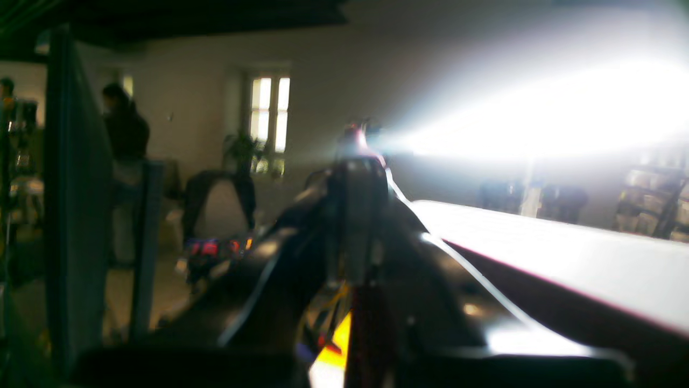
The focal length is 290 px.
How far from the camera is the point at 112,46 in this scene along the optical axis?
10.877 feet

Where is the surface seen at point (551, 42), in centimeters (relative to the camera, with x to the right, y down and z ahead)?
(149.2, -114.3, 214.6)

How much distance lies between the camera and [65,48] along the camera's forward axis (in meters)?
0.253

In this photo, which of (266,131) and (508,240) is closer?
(508,240)

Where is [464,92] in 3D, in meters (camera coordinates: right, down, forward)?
(0.930, -0.850, 2.371)

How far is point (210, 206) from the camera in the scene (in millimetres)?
1748

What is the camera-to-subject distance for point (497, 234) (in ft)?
1.758

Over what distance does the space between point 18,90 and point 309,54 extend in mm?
3019

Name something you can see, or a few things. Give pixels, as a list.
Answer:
- window (267, 113)

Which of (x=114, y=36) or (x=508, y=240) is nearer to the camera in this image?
(x=508, y=240)

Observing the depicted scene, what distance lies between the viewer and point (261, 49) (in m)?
2.882

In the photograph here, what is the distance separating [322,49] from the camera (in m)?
2.708

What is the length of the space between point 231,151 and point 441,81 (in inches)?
84.32

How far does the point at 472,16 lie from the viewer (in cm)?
230.2

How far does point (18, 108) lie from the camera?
2.754m

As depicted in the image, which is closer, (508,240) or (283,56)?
(508,240)

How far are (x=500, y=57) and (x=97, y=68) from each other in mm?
4242

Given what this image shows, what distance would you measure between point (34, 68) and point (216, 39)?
1.887m
